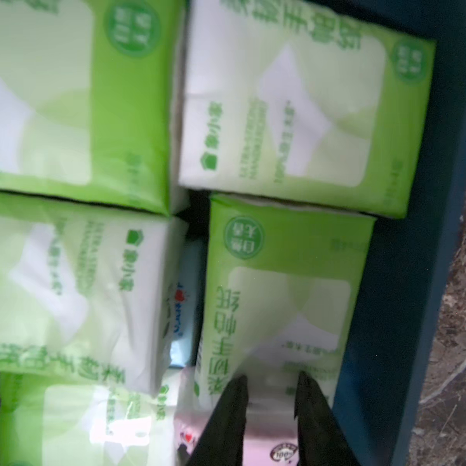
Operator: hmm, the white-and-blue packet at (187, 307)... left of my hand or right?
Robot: left
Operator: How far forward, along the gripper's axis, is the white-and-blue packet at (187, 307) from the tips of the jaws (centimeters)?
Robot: 1.8
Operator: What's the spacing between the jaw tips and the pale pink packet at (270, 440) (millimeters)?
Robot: 18
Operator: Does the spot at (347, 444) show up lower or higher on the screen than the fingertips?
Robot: lower
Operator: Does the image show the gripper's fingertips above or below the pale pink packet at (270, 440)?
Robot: above
